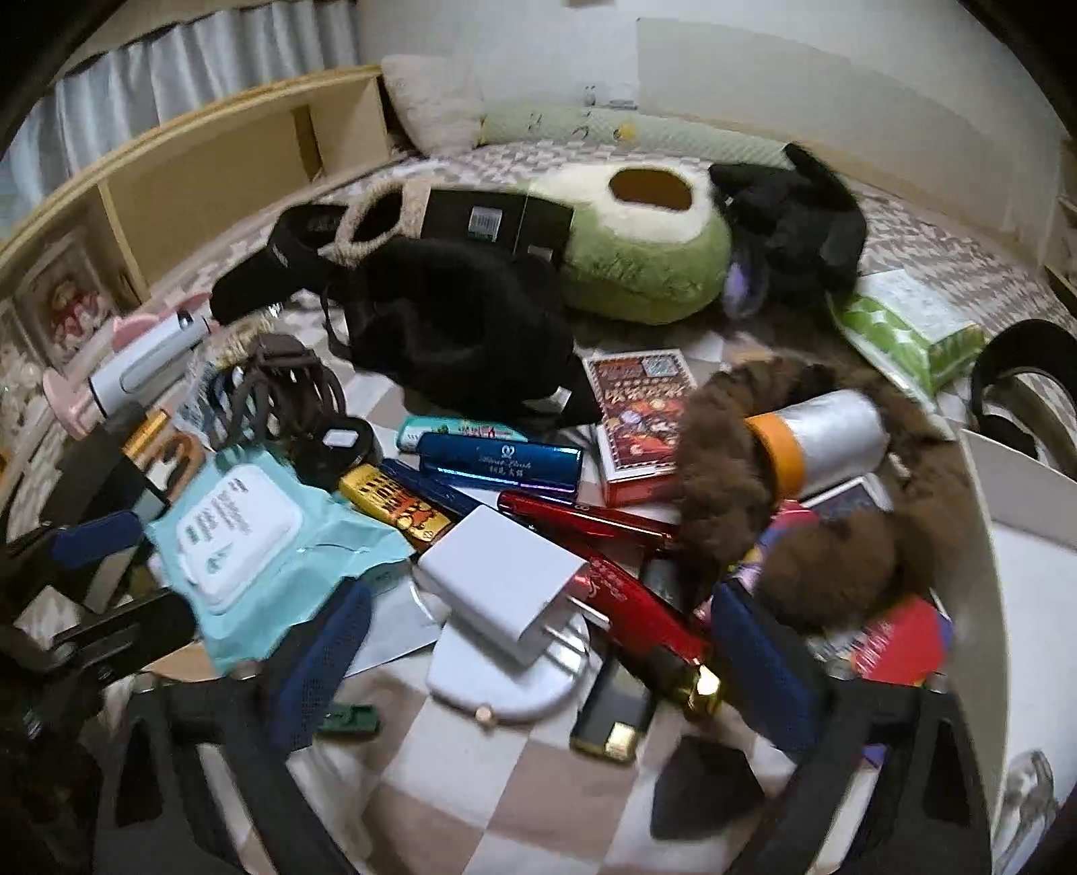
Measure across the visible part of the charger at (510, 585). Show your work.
Physical size ≈ 3.6 cm
Opposite edges: (478, 631), (545, 539)
Size in pixels = sqrt((545 - 478)^2 + (631 - 539)^2) = 114 px
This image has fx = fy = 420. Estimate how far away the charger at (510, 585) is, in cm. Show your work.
Distance from the camera = focal length * physical size / size in pixels = 420 * 3.6 / 114 = 13.3 cm
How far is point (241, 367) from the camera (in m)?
0.177
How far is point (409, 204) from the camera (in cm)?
31.9
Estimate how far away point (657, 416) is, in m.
0.189
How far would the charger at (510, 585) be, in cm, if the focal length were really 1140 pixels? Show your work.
Distance from the camera = focal length * physical size / size in pixels = 1140 * 3.6 / 114 = 36.0 cm
